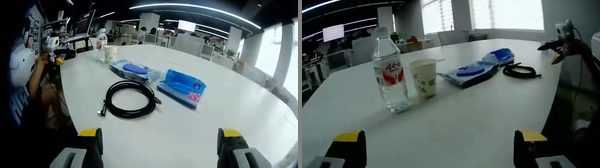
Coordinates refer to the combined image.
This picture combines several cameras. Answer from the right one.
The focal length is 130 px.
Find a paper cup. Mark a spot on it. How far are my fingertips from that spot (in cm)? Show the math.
Where the fingertips would meet: pixel (441, 122), depth ~ 12.4 cm
Paper cup: pixel (425, 77), depth ~ 29.4 cm
Ahead = object depth - fingertip depth = 29.4 - 12.4 = 17.0 cm
Right of the fingertips ~ -4.0 cm
Down from the fingertips ~ -3.9 cm
Straight-line distance = sqrt(ahead**2 + right**2 + down**2) = sqrt(17.0**2 + (-4.0)**2 + (-3.9)**2) = 17.9 cm
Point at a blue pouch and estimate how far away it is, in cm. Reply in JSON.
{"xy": [502, 55], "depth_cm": 53.7}
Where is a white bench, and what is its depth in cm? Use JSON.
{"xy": [451, 131], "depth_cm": 19.4}
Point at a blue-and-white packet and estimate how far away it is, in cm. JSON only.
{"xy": [468, 72], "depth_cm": 40.2}
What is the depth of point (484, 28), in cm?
278.3
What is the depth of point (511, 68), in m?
0.451
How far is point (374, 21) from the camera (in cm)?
529.6
